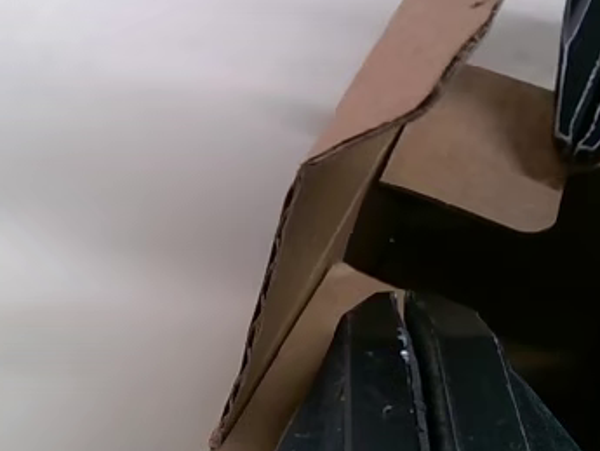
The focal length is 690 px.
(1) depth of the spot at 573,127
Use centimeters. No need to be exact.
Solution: 13 centimeters.
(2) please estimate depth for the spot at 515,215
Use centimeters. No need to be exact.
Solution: 13 centimeters.
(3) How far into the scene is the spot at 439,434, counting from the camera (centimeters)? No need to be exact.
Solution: 6 centimeters.
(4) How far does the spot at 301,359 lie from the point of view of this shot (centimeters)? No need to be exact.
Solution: 10 centimeters.
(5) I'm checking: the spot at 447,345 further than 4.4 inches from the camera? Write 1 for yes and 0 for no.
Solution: 0
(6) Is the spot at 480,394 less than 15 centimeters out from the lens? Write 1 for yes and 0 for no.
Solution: 1
